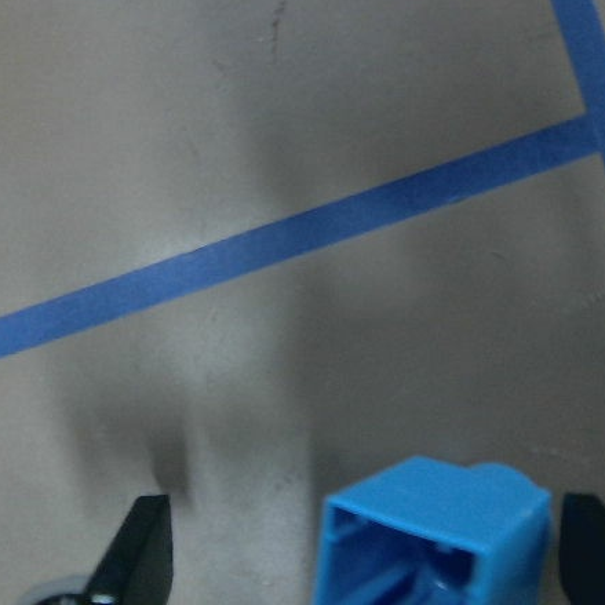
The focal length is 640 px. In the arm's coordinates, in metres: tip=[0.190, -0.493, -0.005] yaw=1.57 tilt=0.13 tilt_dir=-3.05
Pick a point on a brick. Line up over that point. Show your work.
Brick: pixel (433, 529)
Where the gripper would land: (370, 506)
Error right in the picture ~ 0.012 m
Error up in the picture ~ 0.004 m
Picture right, in the arm's axes = (cos(yaw), sin(yaw)) = (cos(1.57), sin(1.57)) = (0.001, 1.000)
Picture up, in the arm's axes = (-sin(yaw), cos(yaw)) = (-1.000, 0.001)
Move = error right * picture right + error up * picture up = 0.012 * (0.001, 1.000) + 0.004 * (-1.000, 0.001) = (-0.004, 0.012) m
New position = tip + move = (0.190, -0.493) + (-0.004, 0.012) = (0.186, -0.481) m
Length of the move = sqrt((-0.004)**2 + 0.012**2) = 0.013 m
Lined up before the move (within 0.02 m)? 0.013 < 0.02, so yes
